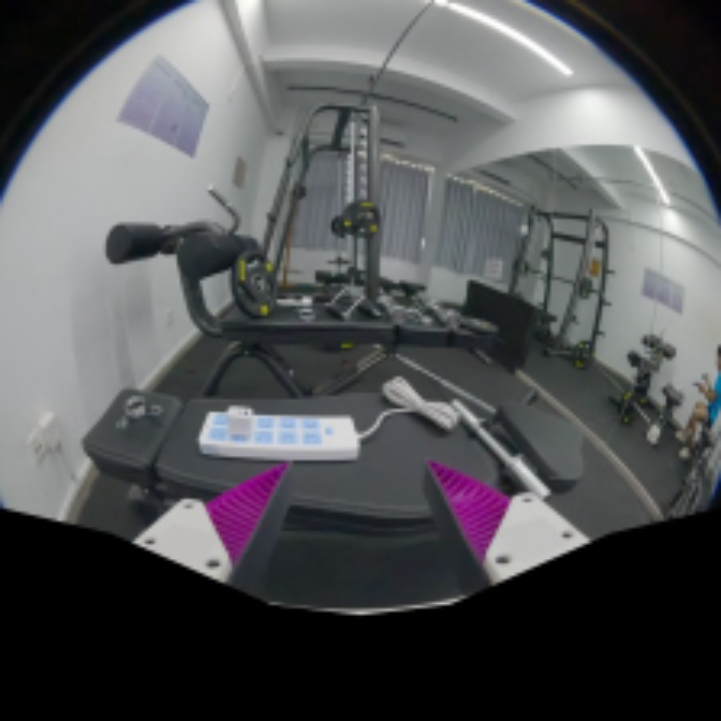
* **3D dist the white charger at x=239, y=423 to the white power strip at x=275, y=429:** 7 centimetres.
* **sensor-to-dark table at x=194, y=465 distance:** 40 centimetres.
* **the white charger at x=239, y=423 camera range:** 45 centimetres.
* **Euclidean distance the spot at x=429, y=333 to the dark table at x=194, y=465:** 94 centimetres.
